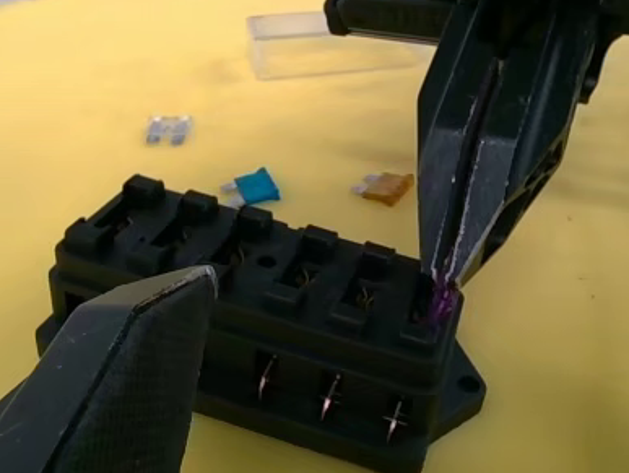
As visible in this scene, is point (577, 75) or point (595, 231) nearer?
point (577, 75)

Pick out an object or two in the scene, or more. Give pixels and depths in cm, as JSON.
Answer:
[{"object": "fuse box", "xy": [267, 325], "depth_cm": 14.2}, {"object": "purple fuse", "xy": [438, 311], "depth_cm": 13.3}]

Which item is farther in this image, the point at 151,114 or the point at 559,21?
the point at 151,114

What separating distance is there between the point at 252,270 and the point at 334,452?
0.046 metres

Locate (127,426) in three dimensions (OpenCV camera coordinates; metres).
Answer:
(-0.020, 0.021, 0.071)

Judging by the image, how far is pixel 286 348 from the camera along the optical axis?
0.460ft

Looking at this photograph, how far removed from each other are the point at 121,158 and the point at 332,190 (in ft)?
0.312

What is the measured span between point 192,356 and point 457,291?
62 millimetres

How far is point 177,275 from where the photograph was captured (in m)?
0.097

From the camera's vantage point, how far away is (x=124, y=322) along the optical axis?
0.075m

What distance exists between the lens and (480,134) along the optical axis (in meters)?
0.130

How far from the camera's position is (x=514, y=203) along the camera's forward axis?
0.424 ft

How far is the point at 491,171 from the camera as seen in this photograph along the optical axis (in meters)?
0.125

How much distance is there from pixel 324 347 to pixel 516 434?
0.050 m

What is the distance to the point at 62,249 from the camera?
0.160 metres

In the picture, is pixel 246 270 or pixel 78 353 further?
pixel 246 270

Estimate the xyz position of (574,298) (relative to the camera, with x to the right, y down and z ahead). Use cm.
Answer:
(7.6, 1.8, 18.0)

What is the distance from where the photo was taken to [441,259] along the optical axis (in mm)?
127
